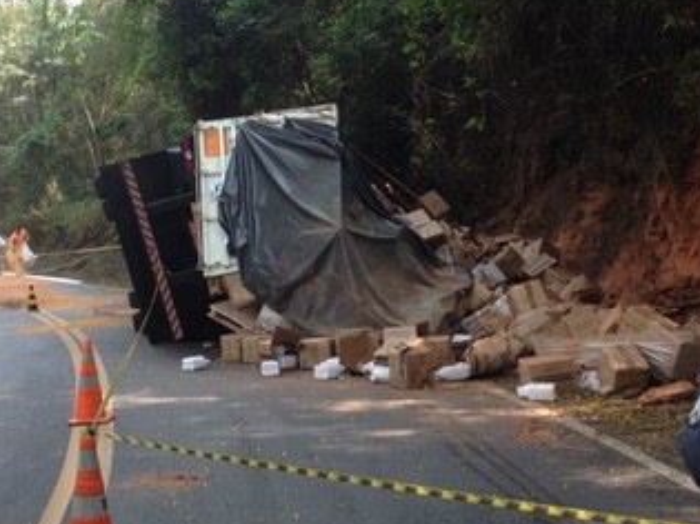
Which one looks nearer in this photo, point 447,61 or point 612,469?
point 612,469

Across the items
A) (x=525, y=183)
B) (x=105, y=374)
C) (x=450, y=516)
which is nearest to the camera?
(x=450, y=516)

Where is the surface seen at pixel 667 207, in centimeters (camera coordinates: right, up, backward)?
(364, 63, -1351)

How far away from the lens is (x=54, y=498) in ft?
24.4

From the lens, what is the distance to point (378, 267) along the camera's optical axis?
14.3m

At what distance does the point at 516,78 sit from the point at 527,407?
274 inches

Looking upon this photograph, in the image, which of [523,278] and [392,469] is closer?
[392,469]

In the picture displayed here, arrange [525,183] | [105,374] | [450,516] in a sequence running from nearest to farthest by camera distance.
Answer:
1. [450,516]
2. [105,374]
3. [525,183]

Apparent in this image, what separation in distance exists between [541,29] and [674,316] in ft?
14.2

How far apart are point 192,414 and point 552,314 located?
4.13m

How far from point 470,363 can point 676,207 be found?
3.38m

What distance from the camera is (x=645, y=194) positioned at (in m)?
14.1

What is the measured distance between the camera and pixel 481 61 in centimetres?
1601

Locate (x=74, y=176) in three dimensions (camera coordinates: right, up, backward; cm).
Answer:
(-996, 309, -4147)

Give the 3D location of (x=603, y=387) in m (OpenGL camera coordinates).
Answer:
(2.21, -1.09, -10.32)

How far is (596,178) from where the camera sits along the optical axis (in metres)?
15.3

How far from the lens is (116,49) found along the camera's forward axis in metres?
32.7

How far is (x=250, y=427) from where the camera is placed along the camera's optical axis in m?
9.66

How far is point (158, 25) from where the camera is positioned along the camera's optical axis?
891 inches

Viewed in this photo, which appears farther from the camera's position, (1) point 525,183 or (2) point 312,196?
(1) point 525,183

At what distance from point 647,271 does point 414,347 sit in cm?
335

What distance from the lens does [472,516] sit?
21.9 ft

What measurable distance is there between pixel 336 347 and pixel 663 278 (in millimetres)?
3722
